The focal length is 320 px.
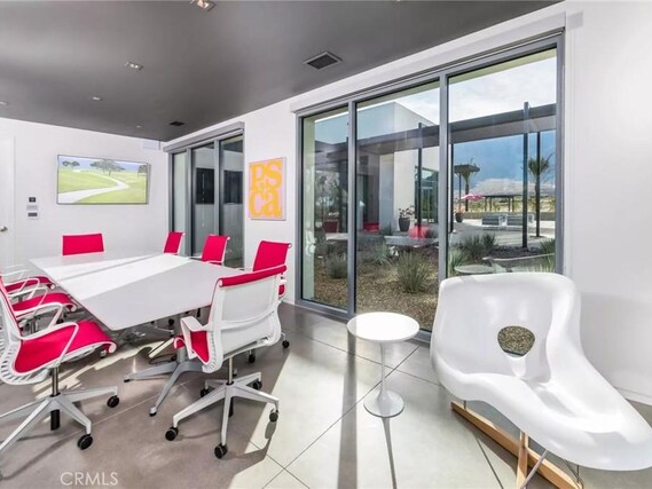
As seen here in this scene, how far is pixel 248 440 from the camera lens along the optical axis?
191 centimetres

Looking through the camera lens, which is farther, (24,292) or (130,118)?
(130,118)

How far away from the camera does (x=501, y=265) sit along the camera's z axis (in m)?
2.97

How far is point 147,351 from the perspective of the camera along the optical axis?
313 cm

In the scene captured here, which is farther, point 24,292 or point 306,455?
point 24,292

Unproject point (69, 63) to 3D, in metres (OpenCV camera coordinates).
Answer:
(-2.66, -1.87, 3.36)

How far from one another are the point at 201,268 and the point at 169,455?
182cm

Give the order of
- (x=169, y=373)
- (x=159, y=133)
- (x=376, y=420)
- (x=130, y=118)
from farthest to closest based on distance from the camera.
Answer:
1. (x=159, y=133)
2. (x=130, y=118)
3. (x=169, y=373)
4. (x=376, y=420)

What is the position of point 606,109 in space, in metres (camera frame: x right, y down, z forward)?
(1.96, -0.94, 2.25)

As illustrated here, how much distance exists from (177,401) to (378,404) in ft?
4.66

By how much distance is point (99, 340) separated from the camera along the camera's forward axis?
6.62 feet

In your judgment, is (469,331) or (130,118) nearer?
(469,331)

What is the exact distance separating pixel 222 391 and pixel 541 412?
5.84 feet

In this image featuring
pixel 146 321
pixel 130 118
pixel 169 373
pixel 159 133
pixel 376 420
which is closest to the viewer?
pixel 146 321

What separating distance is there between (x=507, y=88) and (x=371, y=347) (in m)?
2.66

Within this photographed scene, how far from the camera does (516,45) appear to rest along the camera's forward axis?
261cm

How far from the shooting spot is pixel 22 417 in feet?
6.73

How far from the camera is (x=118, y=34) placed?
2839 mm

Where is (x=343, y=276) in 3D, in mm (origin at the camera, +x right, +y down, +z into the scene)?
(225, 424, 4269)

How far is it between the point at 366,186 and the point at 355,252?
811 mm

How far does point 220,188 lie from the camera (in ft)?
19.0

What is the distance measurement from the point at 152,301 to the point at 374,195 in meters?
2.60

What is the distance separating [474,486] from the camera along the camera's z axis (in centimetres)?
156
